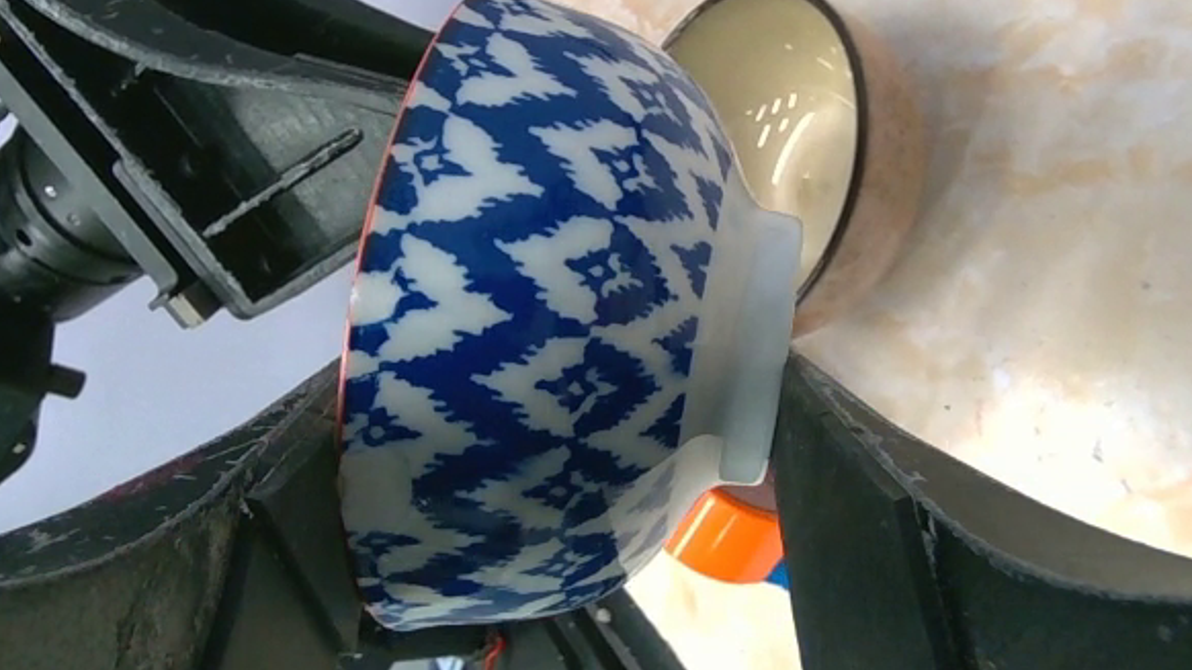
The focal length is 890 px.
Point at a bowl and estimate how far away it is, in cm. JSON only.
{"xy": [574, 296], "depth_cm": 11.4}
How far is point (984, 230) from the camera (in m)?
0.295
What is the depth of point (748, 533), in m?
0.287
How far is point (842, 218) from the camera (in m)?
0.262
